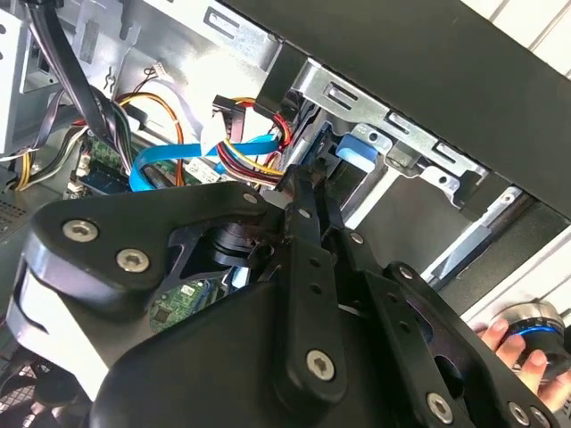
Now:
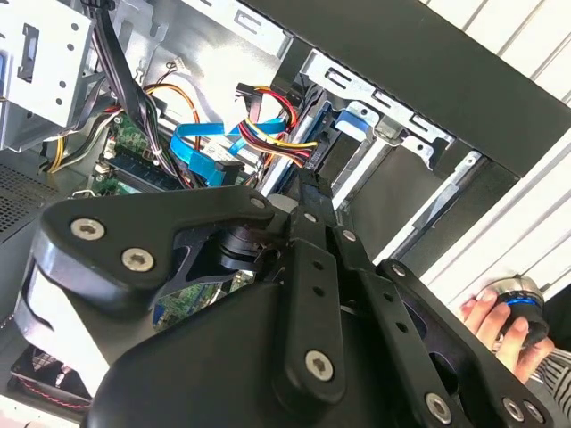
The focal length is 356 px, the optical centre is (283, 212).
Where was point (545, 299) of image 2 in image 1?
[566, 325]
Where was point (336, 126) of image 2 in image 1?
[337, 153]
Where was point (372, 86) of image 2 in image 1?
[385, 106]
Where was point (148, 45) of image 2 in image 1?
[119, 49]
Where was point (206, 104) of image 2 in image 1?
[191, 115]
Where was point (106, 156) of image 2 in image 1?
[78, 173]
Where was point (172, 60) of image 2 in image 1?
[151, 65]
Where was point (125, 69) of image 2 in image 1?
[81, 79]
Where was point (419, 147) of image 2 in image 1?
[442, 179]
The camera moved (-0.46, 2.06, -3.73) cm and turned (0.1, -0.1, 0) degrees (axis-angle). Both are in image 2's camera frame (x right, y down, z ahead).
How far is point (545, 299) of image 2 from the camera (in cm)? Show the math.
Match in image 1: (566, 325)
Lens distortion: small
Without the rotation = (566, 325) rotated by (-0.1, 0.1, 0) degrees = (567, 326)
Parallax in y = 326 - 299 = 27 px
Pixels from centre = 326 - 212 = 114 px
Depth = (focal length * move down - pixels from centre * move ahead) / parallax = (356 * 2.06 - 114 * (-3.73)) / 27 = (733.36 - (-425.22)) / 27 = 1158.58 / 27 = 42.9 cm
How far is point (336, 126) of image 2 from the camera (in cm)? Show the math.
Match in image 1: (337, 153)
Lens distortion: small
Without the rotation = (337, 153) rotated by (-0.1, 0.1, 0) degrees = (338, 154)
Parallax in y = 154 - 126 = 28 px
Pixels from centre = 154 - 212 = -58 px
Depth = (focal length * move down - pixels from centre * move ahead) / parallax = (356 * 2.06 - (-58) * (-3.73)) / 28 = (733.36 - 216.34) / 28 = 517.02 / 28 = 18.5 cm
